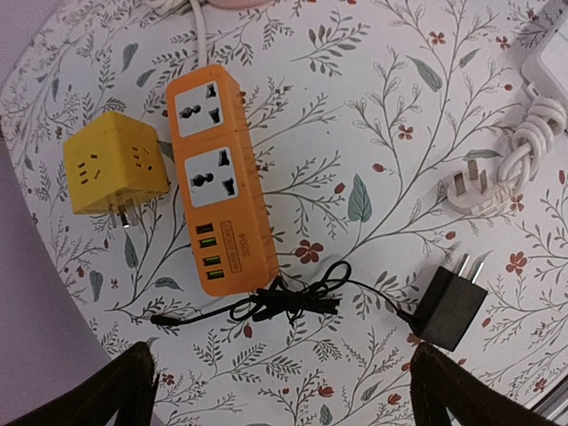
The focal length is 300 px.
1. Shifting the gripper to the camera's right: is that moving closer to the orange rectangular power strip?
no
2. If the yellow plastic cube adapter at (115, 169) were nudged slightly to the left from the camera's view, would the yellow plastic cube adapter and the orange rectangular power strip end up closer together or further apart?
further apart
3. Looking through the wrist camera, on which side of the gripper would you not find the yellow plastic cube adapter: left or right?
right
